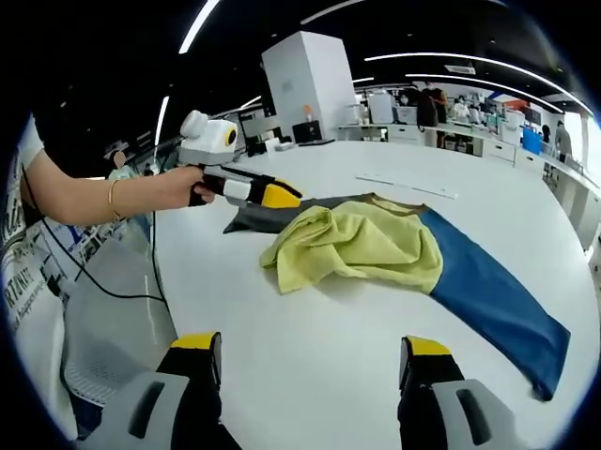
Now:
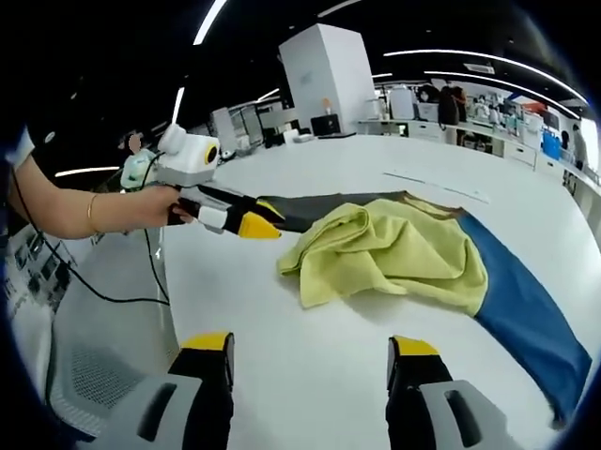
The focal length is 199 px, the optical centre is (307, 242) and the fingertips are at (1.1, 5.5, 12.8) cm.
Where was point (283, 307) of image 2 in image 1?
[264, 294]
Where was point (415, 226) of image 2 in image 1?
[373, 221]
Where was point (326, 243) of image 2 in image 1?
[297, 239]
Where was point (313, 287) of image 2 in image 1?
[288, 276]
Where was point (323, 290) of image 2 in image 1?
[297, 278]
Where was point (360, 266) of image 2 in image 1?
[325, 257]
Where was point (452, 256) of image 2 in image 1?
[407, 245]
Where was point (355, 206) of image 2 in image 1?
[321, 208]
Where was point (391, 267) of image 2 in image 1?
[352, 256]
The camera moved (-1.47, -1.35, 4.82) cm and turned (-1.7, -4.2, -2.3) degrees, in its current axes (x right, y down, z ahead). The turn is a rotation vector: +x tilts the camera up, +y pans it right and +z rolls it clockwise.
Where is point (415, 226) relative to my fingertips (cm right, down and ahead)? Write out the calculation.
Match in image 1: (373, 221)
Lens distortion: too large to triangulate
Depth by eye ~ 24.6 cm
Right of the camera ~ 14.9 cm
Down from the camera ~ -2.2 cm
Offset = (right, down, depth) - fingertips = (14.9, -2.2, 24.6) - (1.1, 5.5, 12.8) = (13.8, -7.7, 11.8) cm
Is that point where the fingertips would close? no
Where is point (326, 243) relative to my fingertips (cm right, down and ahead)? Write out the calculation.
Match in image 1: (297, 239)
Lens distortion: small
Without the rotation = (297, 239) rotated by (1.7, 4.2, 2.3) degrees = (312, 233)
Disparity in x = 312 - 326 = -14 px
Pixels from centre = 312 - 307 = 5 px
Depth = (focal length * move right - pixels from centre * move ahead) / disparity = (199 * (-1.47) - 5 * 4.82) / (-14) = (-292.53 - 24.1) / (-14) = -316.63 / (-14) = 22.6 cm
Right of the camera = (x - centre x) * depth / focal length = (326 - 307) * 22.6 / 199 = 2.2 cm
Down from the camera = (y - centre y) * depth / focal length = (243 - 242) * 22.6 / 199 = 0.1 cm
Offset = (right, down, depth) - fingertips = (2.2, 0.1, 22.6) - (1.1, 5.5, 12.8) = (1.1, -5.4, 9.8) cm
Is that point where the fingertips would close? no
